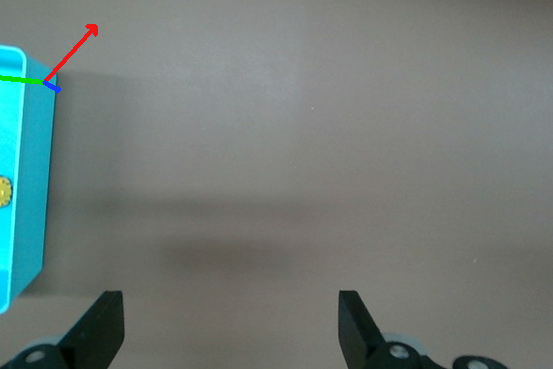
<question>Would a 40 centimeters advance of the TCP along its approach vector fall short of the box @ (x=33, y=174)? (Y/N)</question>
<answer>N</answer>
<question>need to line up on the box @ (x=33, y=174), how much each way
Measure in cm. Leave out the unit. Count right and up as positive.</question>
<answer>-28, 2</answer>
